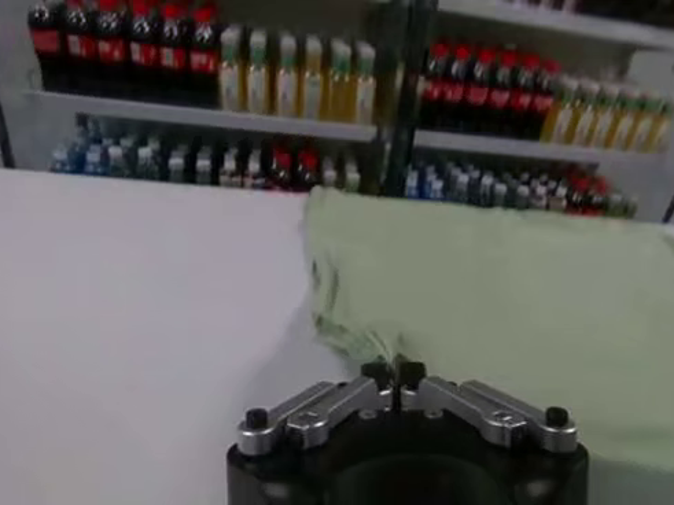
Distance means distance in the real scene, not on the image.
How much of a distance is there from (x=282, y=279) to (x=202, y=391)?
5.84 inches

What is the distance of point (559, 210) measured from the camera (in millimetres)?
1450

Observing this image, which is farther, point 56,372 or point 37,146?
point 37,146

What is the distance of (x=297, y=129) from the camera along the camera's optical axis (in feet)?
4.09

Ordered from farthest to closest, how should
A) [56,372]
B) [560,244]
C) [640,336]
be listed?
1. [560,244]
2. [640,336]
3. [56,372]

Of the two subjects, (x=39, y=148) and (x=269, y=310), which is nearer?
(x=269, y=310)

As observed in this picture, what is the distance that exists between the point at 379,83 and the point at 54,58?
81.2 cm

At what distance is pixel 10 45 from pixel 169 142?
421 millimetres

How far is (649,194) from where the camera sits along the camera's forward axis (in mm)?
1513

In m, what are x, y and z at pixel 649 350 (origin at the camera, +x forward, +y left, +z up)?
(0.395, -0.287, -0.090)

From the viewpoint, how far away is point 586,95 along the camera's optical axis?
51.70 inches

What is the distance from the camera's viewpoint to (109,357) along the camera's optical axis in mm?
324

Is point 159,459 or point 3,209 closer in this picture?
point 159,459

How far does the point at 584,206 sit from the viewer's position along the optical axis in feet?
4.79

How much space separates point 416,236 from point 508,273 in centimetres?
11.5

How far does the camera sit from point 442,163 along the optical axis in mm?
1513

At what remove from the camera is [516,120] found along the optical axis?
4.396 ft

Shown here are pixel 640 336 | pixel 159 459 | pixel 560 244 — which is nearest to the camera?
pixel 159 459

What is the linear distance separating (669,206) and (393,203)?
130.9cm

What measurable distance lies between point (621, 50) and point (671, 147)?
43.6 centimetres

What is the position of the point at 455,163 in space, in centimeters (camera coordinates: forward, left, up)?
(154.3, -40.8, 30.4)

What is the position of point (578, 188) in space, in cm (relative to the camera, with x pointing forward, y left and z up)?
(144.3, -79.6, 21.0)

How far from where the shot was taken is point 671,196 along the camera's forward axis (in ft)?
4.66
